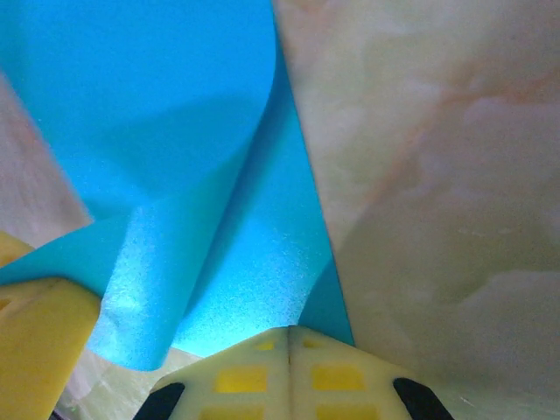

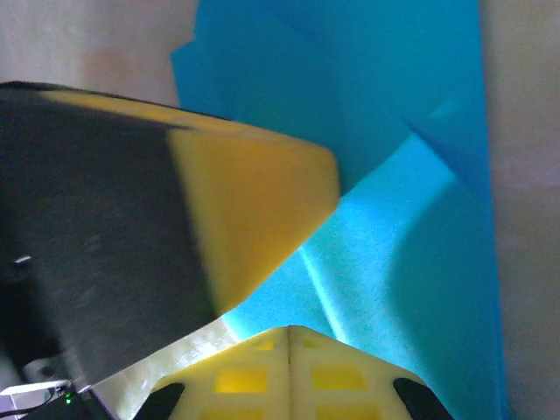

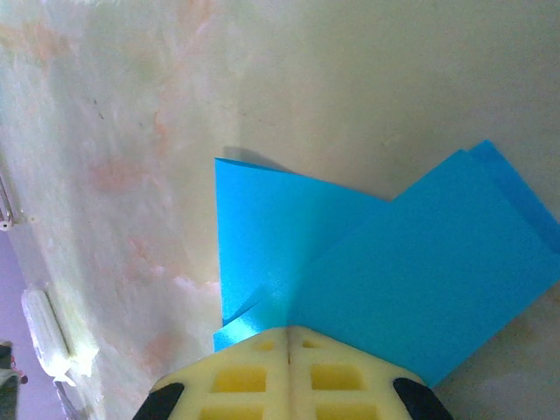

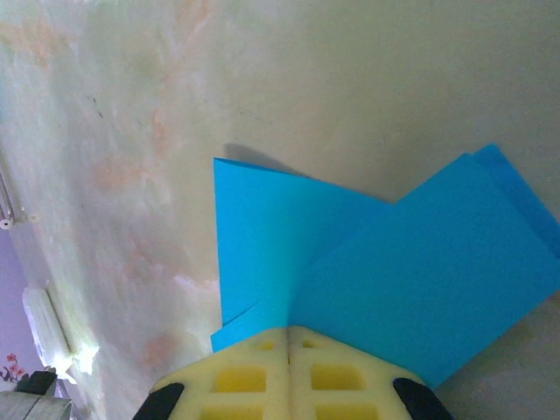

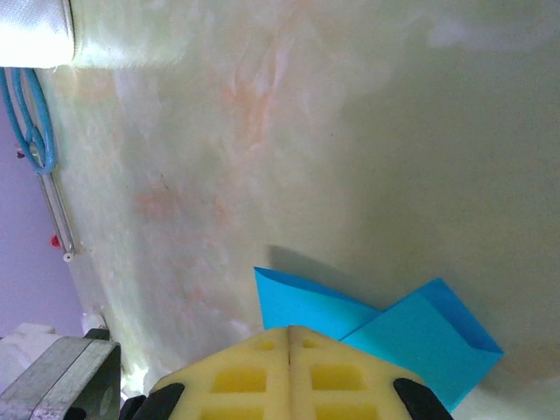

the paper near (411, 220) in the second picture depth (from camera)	3 inches.
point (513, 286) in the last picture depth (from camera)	3 inches.
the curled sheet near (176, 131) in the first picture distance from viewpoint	4 inches.
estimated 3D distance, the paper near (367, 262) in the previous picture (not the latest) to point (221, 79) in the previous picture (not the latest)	2 inches.
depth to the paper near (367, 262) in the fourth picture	3 inches.
